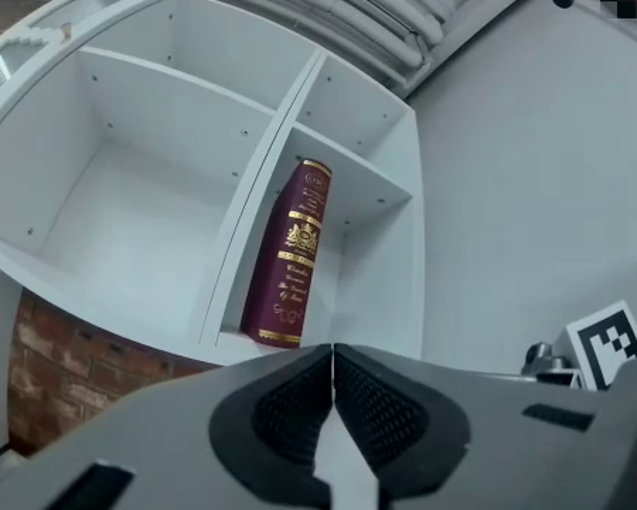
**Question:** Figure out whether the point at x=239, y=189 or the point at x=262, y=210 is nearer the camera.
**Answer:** point at x=239, y=189

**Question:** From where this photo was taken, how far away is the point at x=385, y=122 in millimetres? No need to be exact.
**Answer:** 531

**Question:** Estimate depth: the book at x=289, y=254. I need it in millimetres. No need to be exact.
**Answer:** 218

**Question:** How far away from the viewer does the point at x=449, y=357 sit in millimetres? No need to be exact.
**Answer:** 538

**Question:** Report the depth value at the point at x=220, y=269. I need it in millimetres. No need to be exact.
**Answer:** 207

